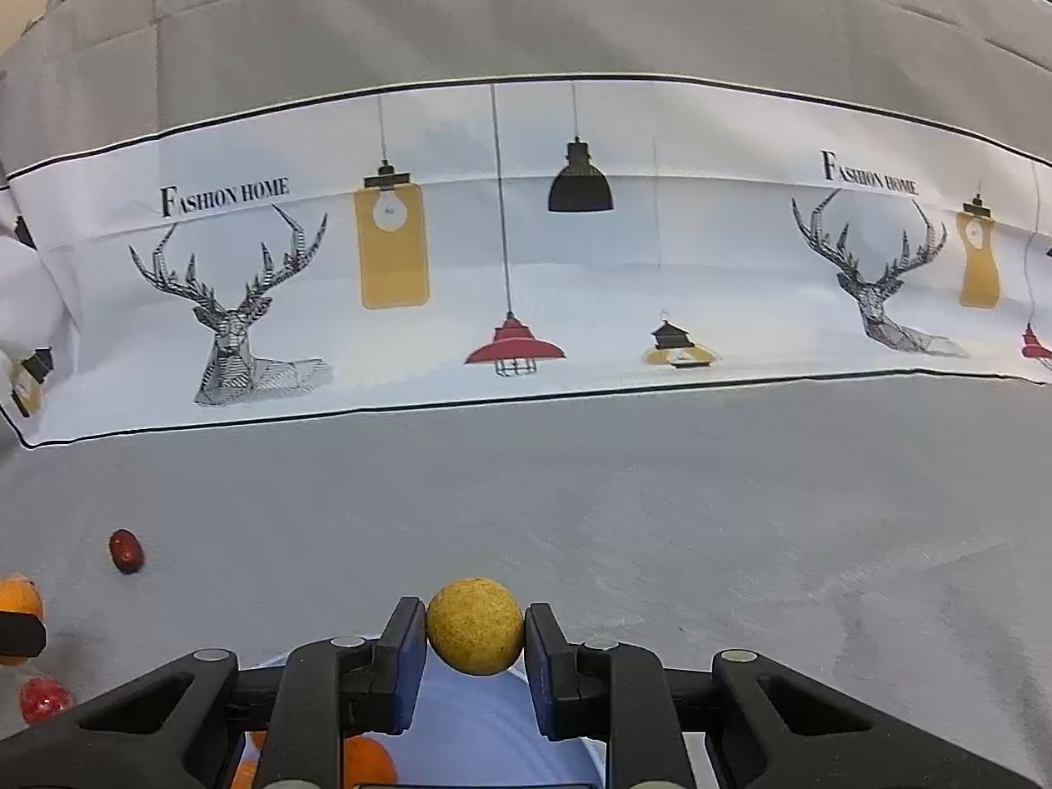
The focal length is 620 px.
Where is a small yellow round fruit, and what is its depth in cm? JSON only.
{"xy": [473, 625], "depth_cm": 13.1}
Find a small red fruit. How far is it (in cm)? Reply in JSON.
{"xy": [42, 699], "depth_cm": 25.3}
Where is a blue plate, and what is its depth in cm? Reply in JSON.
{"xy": [473, 744], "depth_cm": 25.6}
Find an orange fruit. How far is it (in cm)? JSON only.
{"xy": [369, 760], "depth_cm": 23.1}
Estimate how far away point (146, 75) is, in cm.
44.2
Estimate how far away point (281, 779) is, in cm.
5.9
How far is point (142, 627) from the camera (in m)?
0.319
